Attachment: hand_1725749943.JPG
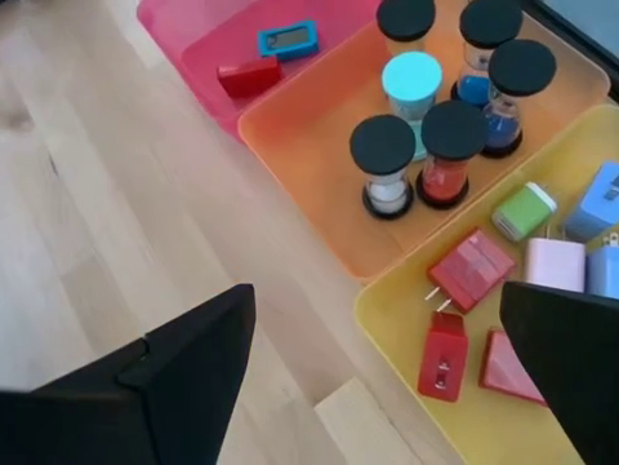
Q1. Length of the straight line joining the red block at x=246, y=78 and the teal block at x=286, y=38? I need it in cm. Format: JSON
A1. {"answer_cm": 7.0}

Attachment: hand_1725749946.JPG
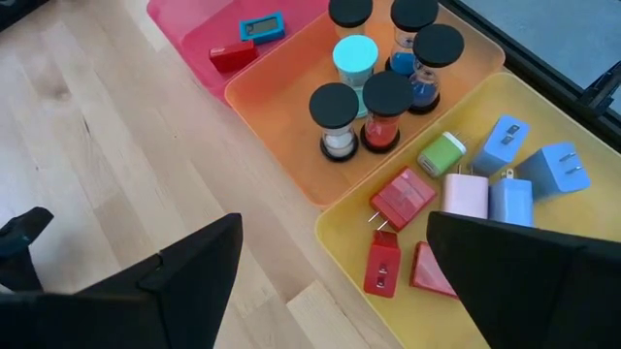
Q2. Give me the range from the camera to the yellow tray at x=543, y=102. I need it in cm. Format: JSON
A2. {"answer_cm": 29.9}

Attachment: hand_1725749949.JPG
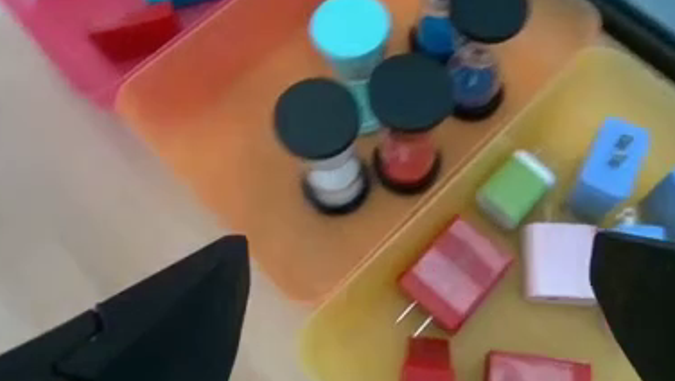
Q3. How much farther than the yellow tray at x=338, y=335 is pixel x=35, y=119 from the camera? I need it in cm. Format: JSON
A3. {"answer_cm": 8.1}

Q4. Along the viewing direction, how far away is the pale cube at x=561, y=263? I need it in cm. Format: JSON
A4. {"answer_cm": 33.3}

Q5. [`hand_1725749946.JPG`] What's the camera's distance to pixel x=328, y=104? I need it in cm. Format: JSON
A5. {"answer_cm": 29.4}

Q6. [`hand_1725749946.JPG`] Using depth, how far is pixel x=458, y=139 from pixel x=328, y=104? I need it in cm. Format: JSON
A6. {"answer_cm": 17.3}

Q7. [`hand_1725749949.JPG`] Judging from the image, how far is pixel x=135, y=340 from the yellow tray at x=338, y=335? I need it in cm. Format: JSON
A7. {"answer_cm": 30.1}

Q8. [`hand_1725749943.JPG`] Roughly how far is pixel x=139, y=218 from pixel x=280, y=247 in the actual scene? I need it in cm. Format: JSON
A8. {"answer_cm": 15.2}

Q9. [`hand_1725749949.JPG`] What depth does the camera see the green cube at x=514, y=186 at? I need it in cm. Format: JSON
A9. {"answer_cm": 34.7}

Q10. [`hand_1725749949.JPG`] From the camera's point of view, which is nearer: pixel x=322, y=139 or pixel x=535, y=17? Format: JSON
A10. {"answer": "pixel x=322, y=139"}

